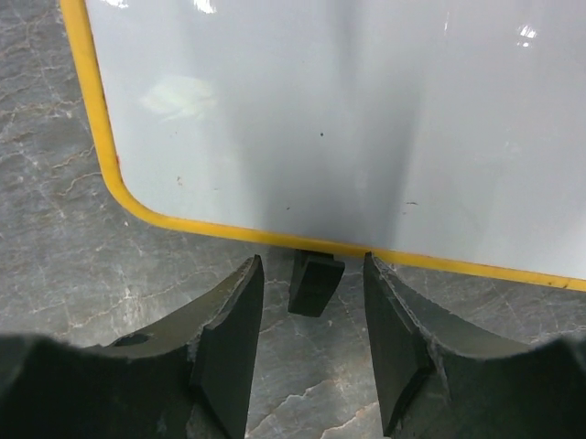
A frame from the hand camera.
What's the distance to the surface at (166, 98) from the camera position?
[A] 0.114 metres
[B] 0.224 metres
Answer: [A] 0.114 metres
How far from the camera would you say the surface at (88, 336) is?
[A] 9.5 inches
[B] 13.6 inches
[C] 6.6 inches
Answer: [C] 6.6 inches
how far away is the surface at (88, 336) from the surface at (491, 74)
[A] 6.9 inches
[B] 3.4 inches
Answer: [A] 6.9 inches
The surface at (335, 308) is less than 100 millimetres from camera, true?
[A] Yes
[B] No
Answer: [B] No
